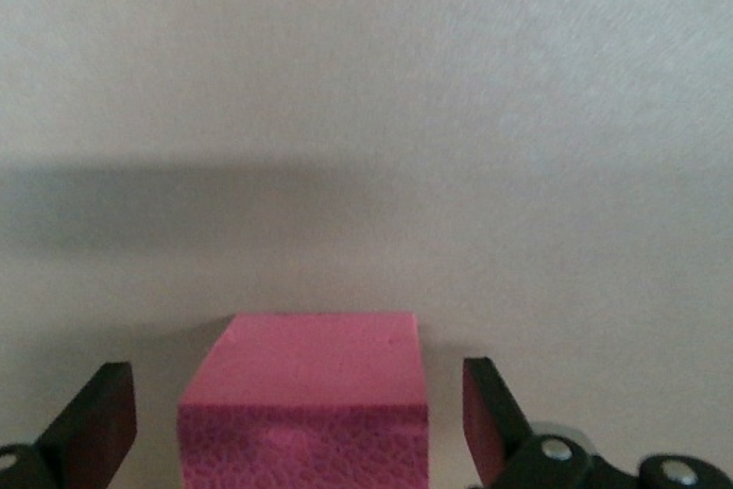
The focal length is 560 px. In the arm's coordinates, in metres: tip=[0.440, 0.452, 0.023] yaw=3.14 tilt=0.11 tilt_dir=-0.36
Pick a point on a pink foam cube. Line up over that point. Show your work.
Pink foam cube: pixel (307, 413)
Where the gripper would land: (300, 366)
Error right in the picture ≈ 0.007 m
Error up in the picture ≈ 0.006 m (measured parallel to the ground, though from here the point appears below the landing spot)
Picture right, in the arm's axes = (cos(yaw), sin(yaw)) = (cos(3.14), sin(3.14)) = (-1.000, 0.002)
Picture up, in the arm's axes = (-sin(yaw), cos(yaw)) = (-0.002, -1.000)
Move = error right × picture right + error up × picture up = 0.007 × (-1.000, 0.002) + 0.006 × (-0.002, -1.000) = (-0.007, -0.006) m
Goal = tip + move = (0.440, 0.452) + (-0.007, -0.006) = (0.433, 0.446) m
Length of the move = √((-0.007)² + (-0.006)²) = 0.009 m
Already lined up (within 0.02 m)? 0.009 < 0.02, so yes
